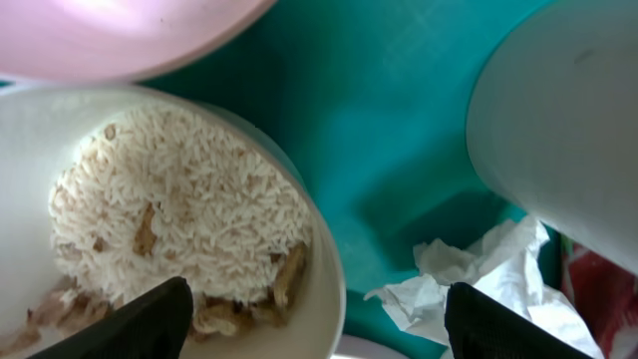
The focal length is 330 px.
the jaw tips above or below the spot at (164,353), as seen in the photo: above
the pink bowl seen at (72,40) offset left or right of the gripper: 6.8 centimetres left
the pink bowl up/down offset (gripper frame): 6.8 centimetres up
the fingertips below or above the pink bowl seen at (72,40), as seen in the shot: below
